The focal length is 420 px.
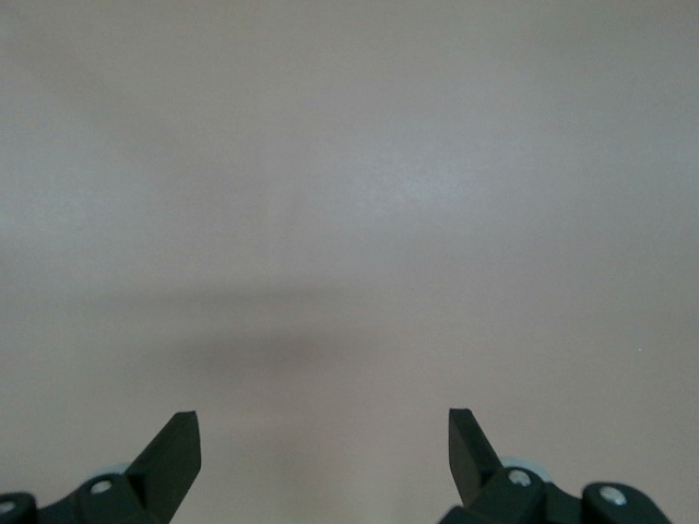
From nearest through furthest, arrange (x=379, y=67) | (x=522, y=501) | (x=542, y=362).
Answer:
(x=522, y=501), (x=379, y=67), (x=542, y=362)

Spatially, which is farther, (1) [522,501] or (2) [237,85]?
(2) [237,85]

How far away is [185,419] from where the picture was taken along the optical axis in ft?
0.464

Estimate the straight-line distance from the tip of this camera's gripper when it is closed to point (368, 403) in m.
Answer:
0.525

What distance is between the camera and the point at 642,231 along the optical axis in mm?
631

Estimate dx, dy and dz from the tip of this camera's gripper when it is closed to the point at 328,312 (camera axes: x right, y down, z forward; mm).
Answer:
(-26, 15, 486)

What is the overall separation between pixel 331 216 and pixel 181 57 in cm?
32.0

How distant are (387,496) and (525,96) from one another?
65.3 cm

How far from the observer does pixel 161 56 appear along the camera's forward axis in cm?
61.5

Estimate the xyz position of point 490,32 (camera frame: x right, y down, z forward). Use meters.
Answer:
(0.200, -0.334, 0.604)

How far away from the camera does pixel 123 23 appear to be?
61.1 centimetres

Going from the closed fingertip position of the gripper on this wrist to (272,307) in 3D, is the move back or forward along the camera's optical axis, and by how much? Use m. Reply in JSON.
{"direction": "forward", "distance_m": 0.486}

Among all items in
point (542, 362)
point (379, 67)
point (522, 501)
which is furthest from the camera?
point (542, 362)

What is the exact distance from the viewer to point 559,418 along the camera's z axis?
660 mm

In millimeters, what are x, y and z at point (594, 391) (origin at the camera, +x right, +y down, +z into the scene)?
(379, 200, 655)

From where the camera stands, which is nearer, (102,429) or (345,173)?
(345,173)

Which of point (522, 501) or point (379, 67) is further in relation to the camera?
point (379, 67)

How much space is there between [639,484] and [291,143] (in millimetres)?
765

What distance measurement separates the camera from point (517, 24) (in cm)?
60.3

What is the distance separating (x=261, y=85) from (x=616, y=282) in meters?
0.609

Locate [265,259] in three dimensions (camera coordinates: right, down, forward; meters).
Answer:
(-0.131, -0.007, 0.643)

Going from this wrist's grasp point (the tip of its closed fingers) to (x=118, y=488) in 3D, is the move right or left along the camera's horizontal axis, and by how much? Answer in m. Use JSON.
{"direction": "left", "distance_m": 0.048}

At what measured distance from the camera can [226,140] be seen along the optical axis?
0.626 m

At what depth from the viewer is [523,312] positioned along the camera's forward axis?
64.5 centimetres

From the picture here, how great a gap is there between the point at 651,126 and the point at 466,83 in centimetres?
28.0

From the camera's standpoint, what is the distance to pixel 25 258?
64.6 cm

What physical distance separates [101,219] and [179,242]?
0.411 ft
